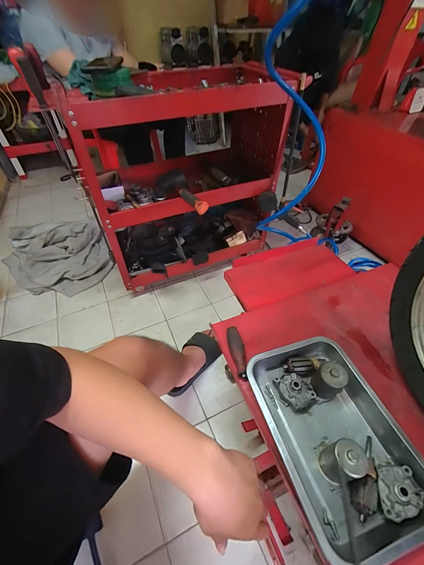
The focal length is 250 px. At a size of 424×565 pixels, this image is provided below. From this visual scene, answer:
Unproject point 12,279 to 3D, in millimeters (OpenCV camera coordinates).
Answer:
(-964, -16, 1208)

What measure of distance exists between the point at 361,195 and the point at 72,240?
150.6cm

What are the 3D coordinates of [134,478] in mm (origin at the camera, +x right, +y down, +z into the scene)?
(-209, 529, 676)

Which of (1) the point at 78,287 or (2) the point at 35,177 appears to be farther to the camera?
(2) the point at 35,177

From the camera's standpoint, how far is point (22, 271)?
120.5cm

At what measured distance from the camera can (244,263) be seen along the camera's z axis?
0.748 meters

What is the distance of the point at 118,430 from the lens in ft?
0.949

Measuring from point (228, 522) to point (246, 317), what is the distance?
1.284ft

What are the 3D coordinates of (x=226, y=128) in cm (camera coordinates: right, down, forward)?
(12.5, -136.7, 221.5)

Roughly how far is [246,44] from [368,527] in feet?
8.901

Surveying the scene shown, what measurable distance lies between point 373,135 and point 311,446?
4.442ft

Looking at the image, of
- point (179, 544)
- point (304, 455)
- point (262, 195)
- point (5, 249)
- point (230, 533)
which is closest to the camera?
point (230, 533)

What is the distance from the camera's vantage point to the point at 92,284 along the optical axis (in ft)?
3.801

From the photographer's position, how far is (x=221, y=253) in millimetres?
1123

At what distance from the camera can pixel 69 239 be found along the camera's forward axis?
51.86 inches

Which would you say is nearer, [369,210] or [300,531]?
[300,531]

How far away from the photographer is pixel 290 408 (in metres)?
0.478

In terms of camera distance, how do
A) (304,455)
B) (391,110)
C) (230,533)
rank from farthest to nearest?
(391,110)
(304,455)
(230,533)

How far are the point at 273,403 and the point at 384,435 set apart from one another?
19.9 centimetres

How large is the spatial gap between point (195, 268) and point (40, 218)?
127.5cm

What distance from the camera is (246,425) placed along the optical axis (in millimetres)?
654

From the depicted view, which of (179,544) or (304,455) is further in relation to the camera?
(179,544)

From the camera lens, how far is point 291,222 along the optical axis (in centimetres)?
101.5
